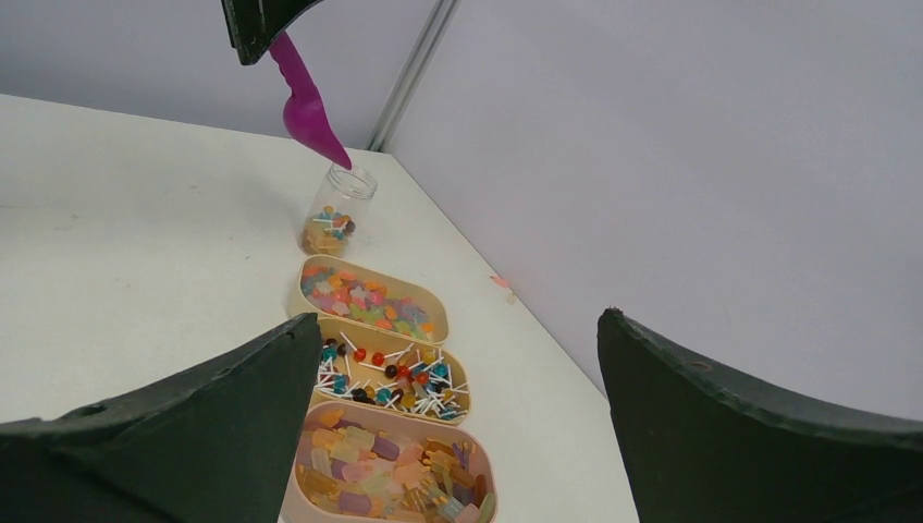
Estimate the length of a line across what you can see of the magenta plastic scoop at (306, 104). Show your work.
Actual size ≈ 4.2 cm
Endpoints: (283, 115), (320, 98)
Apparent size = sqrt((320 - 283)^2 + (115 - 98)^2) = 41 px
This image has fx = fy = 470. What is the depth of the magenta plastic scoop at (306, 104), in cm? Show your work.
Depth = focal length * actual size / apparent size = 470 * 4.2 / 41 = 48.1 cm
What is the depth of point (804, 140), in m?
0.547
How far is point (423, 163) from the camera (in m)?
0.961
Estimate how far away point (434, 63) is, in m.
0.930
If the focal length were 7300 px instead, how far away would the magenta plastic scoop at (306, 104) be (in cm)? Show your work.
Depth = focal length * actual size / apparent size = 7300 * 4.2 / 41 = 747.8 cm
